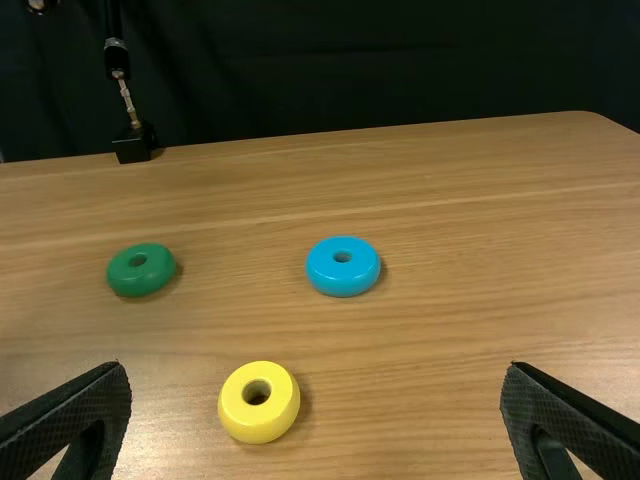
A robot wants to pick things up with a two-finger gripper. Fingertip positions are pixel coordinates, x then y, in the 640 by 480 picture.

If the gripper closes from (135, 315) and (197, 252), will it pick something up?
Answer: No

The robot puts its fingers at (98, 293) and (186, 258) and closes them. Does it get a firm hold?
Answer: Yes

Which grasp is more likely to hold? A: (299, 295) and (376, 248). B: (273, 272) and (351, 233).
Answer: A

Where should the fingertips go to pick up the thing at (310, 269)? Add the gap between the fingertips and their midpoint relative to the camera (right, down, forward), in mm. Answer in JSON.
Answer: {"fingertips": [[295, 274], [392, 271]], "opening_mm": 83, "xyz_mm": [26, 27, 332]}

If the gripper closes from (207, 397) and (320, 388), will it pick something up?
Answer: Yes

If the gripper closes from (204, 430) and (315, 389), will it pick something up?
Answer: Yes

